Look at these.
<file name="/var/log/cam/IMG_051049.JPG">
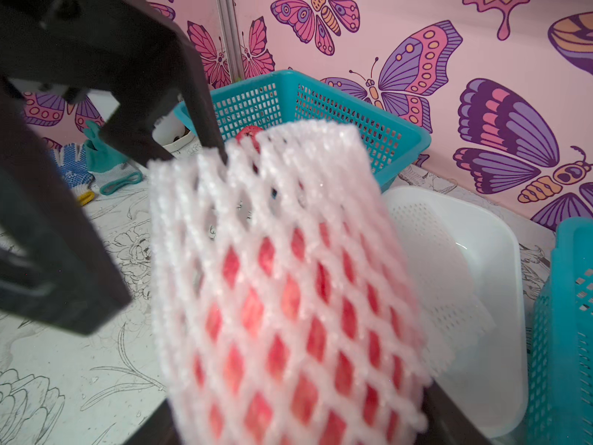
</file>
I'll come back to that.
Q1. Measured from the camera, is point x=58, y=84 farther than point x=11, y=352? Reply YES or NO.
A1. NO

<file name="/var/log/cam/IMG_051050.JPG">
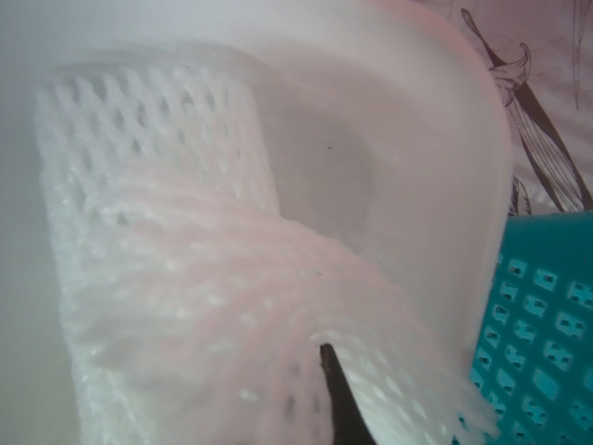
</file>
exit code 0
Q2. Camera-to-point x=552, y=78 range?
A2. 14.4 cm

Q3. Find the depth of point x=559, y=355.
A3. 8.2 cm

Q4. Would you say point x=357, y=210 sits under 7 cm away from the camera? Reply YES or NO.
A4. NO

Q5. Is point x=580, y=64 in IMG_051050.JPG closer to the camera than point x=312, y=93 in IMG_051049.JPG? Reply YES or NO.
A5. YES

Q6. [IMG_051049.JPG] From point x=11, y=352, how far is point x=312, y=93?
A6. 54.7 cm

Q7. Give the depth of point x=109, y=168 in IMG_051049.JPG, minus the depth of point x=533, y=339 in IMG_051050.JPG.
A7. 38.1 cm

